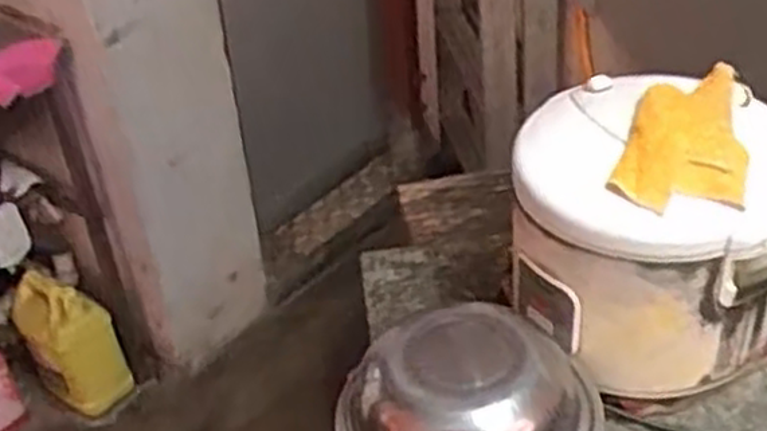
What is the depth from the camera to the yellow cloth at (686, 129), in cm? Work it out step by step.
Edges: (719, 62), (719, 203)
Physical size across the line of sight ≈ 12.2 cm
Size in pixels = 203 − 62 = 141 px
Focal length ≈ 960 px
Distance = focal length × physical size / size in pixels = 960 × 12.2 / 141 = 83.1 cm
